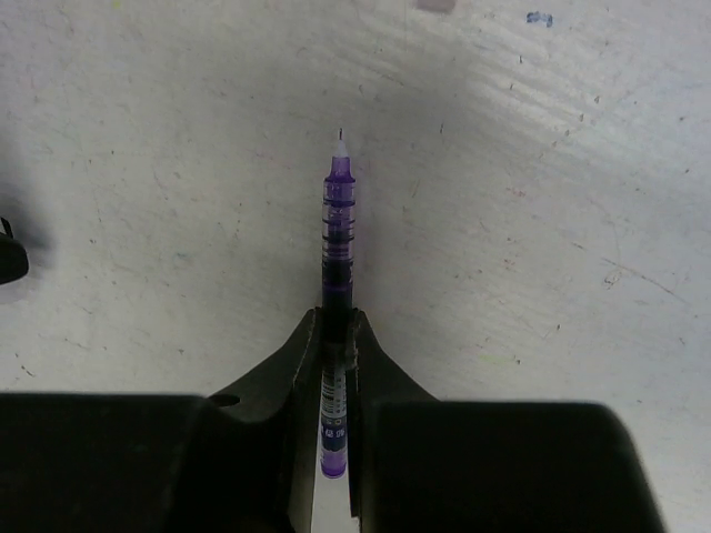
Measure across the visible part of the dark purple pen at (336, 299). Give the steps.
Physical size ≈ 12.2 cm
Endpoints: (332, 477), (340, 130)
Apparent size = √((340 − 332)² + (477 − 130)²) = 347 px
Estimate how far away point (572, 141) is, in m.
0.121
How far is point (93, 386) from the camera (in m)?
0.180
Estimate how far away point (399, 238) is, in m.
0.138
